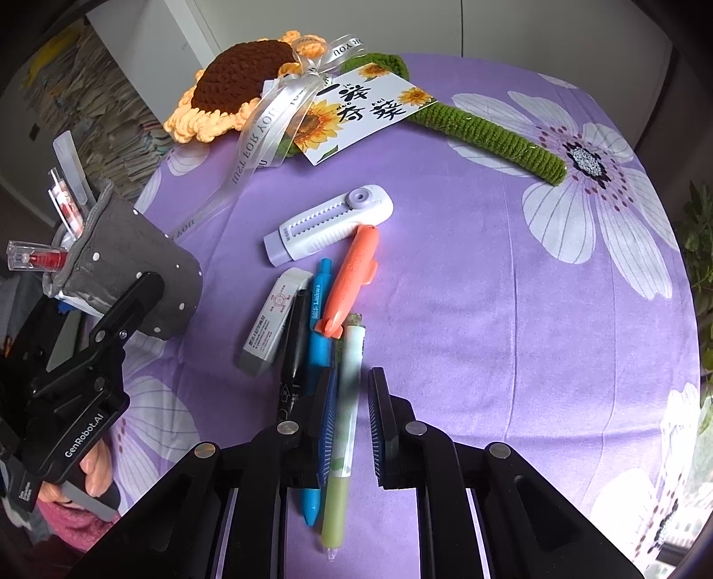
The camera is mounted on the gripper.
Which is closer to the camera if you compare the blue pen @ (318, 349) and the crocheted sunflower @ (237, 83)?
the blue pen

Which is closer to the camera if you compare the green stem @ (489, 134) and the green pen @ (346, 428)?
the green pen

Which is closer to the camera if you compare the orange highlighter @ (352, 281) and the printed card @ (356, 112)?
the orange highlighter

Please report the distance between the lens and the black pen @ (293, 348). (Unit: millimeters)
132 millimeters

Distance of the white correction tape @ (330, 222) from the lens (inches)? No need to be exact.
6 inches

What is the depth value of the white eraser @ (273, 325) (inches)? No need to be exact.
5 inches

